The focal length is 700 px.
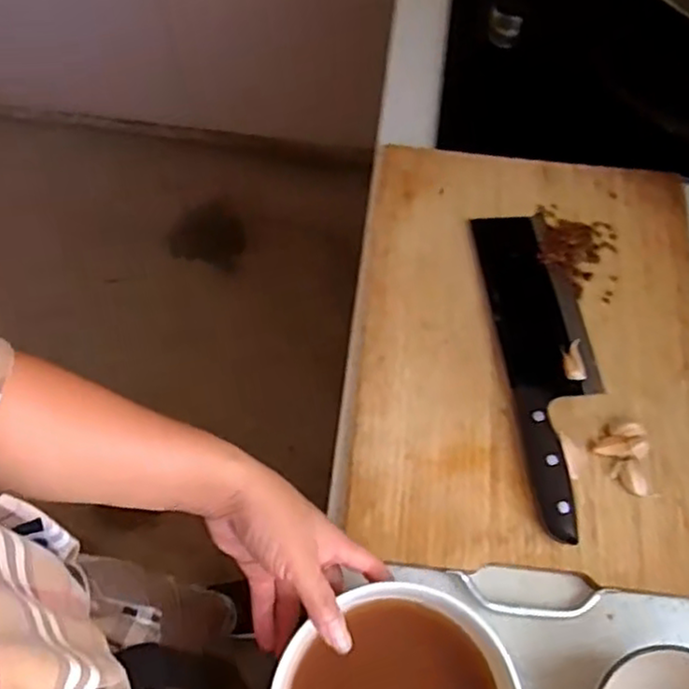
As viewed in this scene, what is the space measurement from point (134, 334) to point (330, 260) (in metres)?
0.446

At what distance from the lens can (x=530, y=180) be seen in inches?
26.72

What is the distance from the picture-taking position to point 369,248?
2.109 ft

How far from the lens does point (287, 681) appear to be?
45.2 centimetres

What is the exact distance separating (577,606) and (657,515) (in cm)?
9.6

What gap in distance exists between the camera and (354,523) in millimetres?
542

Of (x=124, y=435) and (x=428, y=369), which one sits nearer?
(x=124, y=435)

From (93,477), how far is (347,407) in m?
0.239

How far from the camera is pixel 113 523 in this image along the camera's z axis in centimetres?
126.5

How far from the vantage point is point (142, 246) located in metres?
1.543

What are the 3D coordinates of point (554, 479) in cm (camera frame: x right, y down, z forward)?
(16.1, 10.4, 53.7)

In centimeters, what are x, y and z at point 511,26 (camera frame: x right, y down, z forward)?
(17.6, -33.5, 73.6)

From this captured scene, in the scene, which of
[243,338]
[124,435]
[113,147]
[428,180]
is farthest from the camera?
[113,147]

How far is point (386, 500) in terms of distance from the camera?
550mm

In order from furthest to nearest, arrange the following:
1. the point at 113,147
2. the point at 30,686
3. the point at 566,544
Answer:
1. the point at 113,147
2. the point at 566,544
3. the point at 30,686

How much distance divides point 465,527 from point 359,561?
0.352 ft

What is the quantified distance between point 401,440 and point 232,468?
0.184 m

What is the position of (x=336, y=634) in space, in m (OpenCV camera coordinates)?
(-0.005, 0.178, 0.428)

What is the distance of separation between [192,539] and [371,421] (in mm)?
804

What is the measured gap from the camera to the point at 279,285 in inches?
57.72

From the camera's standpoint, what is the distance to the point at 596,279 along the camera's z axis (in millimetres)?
635

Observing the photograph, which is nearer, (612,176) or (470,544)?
(470,544)

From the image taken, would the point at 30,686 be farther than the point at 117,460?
No
